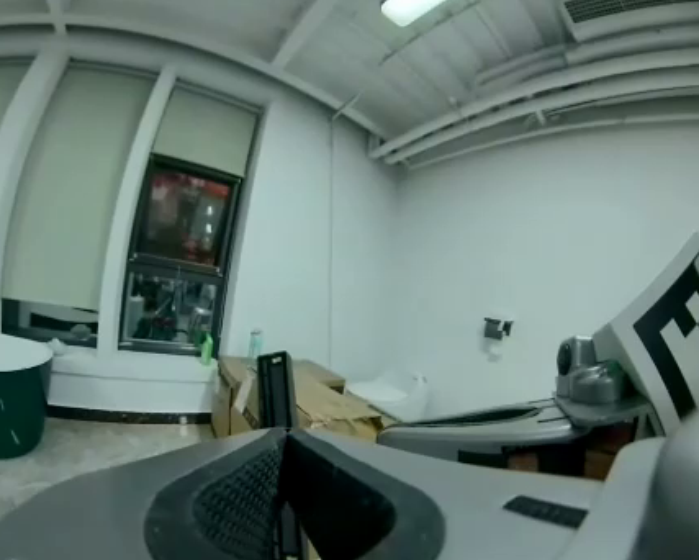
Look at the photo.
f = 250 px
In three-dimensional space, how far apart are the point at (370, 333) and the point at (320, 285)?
It's about 0.719 m.

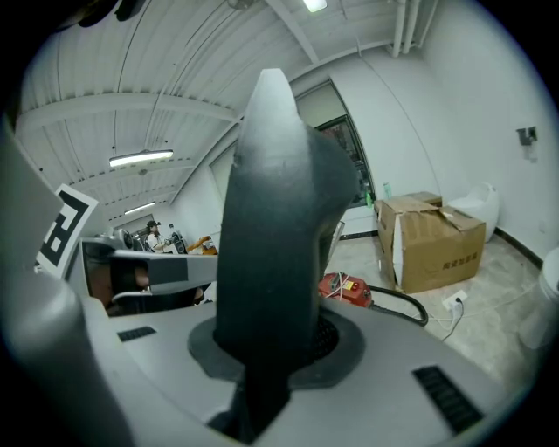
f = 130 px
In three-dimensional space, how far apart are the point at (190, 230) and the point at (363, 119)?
It's about 6.010 m.

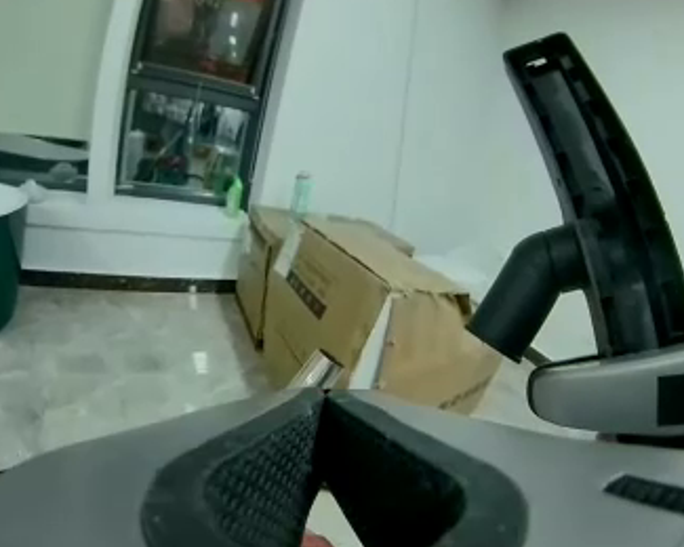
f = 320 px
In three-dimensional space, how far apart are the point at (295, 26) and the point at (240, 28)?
It's about 0.374 m.

